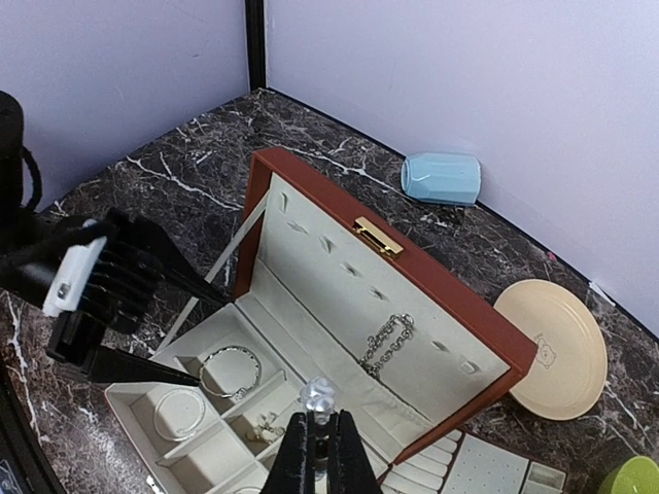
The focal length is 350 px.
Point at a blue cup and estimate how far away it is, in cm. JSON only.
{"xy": [441, 178], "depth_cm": 49.1}
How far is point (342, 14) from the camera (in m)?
0.536
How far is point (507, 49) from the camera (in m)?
0.391
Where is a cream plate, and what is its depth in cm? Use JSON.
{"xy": [551, 350], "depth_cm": 38.9}
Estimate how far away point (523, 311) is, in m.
0.421
